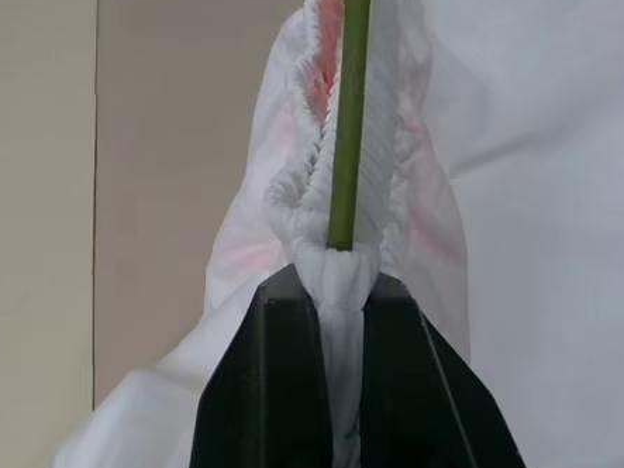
1. Tell me the distance from the viewpoint to pixel (335,436). (in centimetres)
6.9
2. How long would a straight line from pixel (80,216) to pixel (578,74) be? (in centimetres)
27.2
3. Distance of pixel (543,109) relative to pixel (473,133)? (in centimetres)
3.6
4. which is nearer, pixel (80,216) or pixel (340,339)
pixel (340,339)
5. Distance of pixel (543,109) from the lens? (in centimetres)
25.6
6. Of pixel (578,74) and pixel (199,416), which sits deeper in the scene?
pixel (578,74)
7. Tell me how far it is between pixel (335,436) and pixel (340,339). (in centimetres)
1.2
